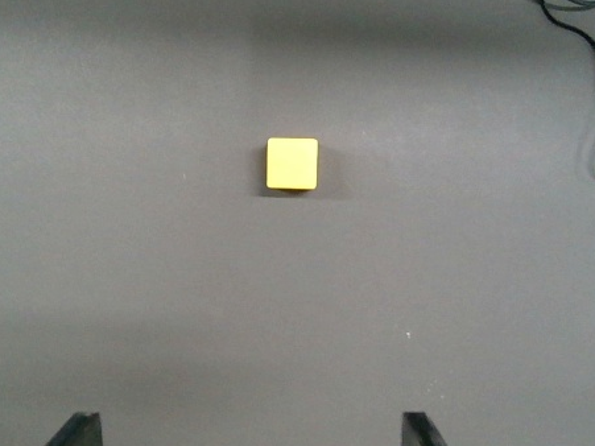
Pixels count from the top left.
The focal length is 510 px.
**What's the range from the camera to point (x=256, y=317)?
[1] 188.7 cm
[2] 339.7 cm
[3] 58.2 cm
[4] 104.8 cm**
3

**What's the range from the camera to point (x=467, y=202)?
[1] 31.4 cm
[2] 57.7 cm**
2

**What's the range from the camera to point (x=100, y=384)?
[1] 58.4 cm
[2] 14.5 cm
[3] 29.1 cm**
1

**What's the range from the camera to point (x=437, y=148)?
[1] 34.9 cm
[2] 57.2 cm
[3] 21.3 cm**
2

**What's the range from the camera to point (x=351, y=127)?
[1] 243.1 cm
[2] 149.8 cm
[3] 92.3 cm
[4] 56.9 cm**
4

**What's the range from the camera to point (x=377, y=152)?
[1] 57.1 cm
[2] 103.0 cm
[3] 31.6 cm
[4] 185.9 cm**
1

